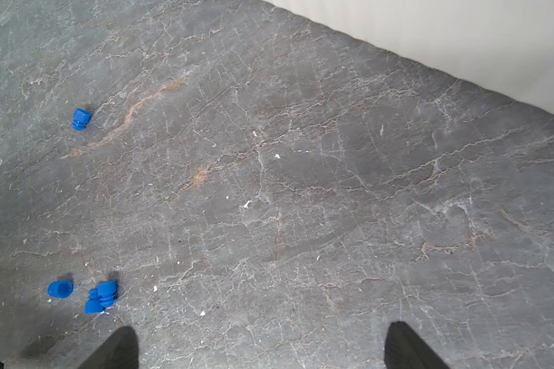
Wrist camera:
<question>Is 20 centimetres more than the distance from the fingertips to the blue stopper at 80,117? Reply YES or NO.</question>
<answer>NO.</answer>
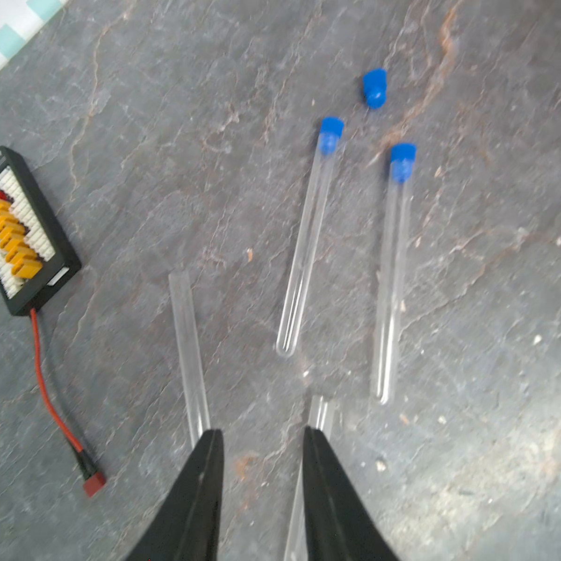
<question>Is 10 centimetres more than the distance from the fingertips to the blue stopper at 375,78? Reply YES or NO.</question>
<answer>NO.</answer>
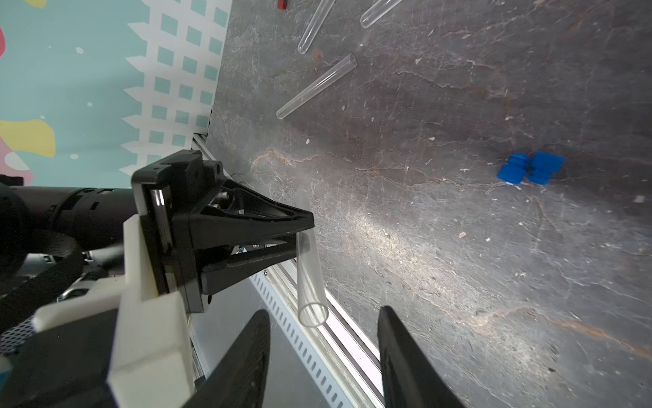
<question>Is 23 centimetres more than the distance from the fingertips to the open-mouthed test tube at 320,19? Reply YES or NO.</question>
<answer>NO.</answer>
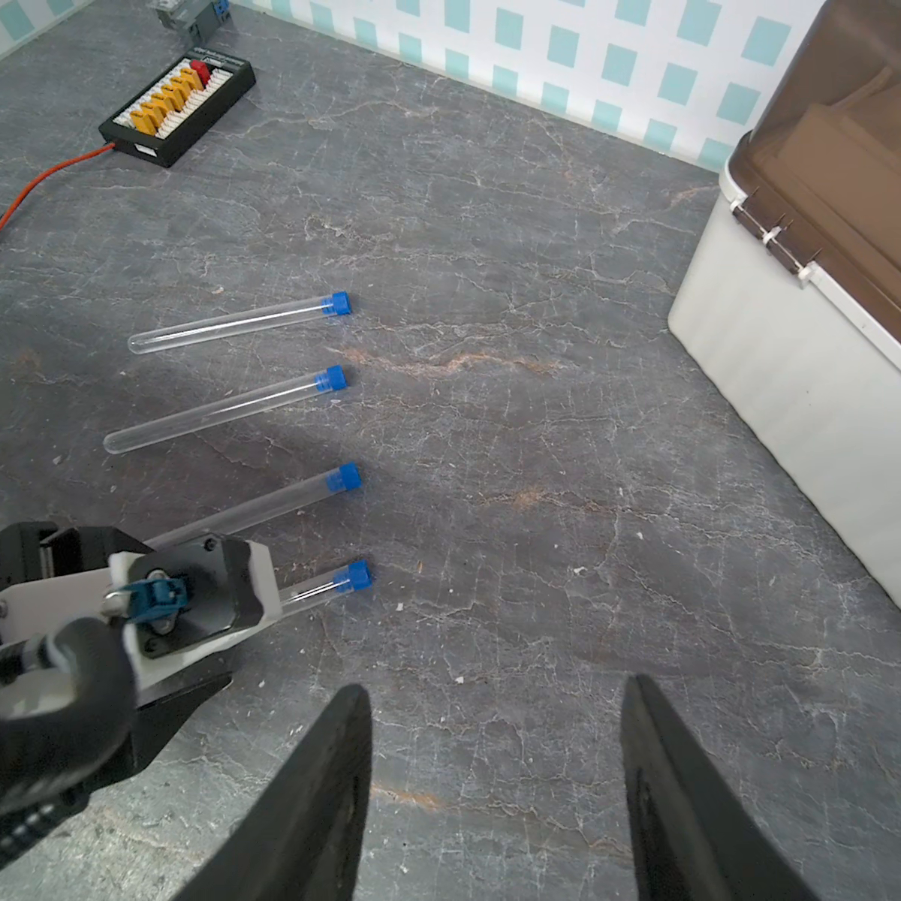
<question>Is 50 centimetres more than the distance from the fingertips to the blue stopper at 360,574? Reply YES or NO.</question>
<answer>YES.</answer>
